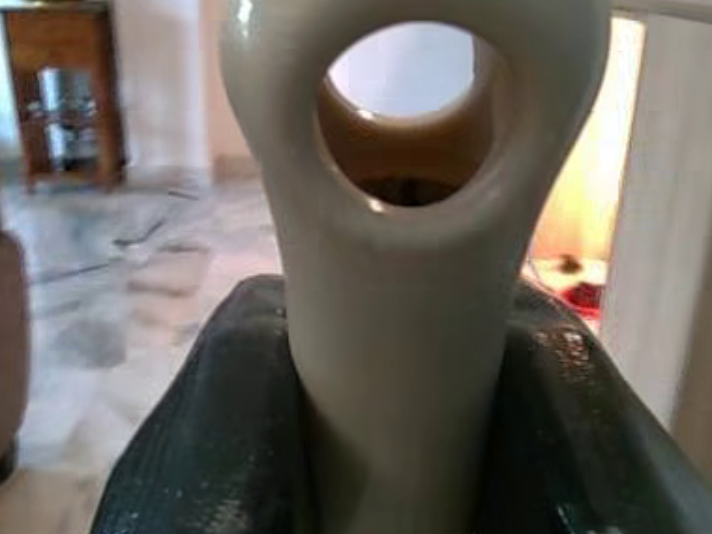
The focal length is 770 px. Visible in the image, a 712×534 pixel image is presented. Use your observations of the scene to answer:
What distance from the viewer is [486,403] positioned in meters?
0.07

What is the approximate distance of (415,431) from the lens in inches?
2.78

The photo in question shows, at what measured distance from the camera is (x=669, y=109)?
1.26 m

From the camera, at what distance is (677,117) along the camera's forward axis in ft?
4.06

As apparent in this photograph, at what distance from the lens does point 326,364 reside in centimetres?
6.8

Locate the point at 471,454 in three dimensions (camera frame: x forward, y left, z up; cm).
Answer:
(7.7, -1.1, -1.9)

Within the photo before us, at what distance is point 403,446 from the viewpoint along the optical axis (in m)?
0.07

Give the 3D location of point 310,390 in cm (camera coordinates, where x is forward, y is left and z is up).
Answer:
(7.1, 0.4, -1.2)

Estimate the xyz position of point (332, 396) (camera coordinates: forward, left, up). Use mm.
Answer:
(70, 2, -12)

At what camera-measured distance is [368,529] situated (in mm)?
79

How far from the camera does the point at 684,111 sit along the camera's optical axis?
47.47 inches

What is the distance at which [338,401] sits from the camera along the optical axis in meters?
0.07
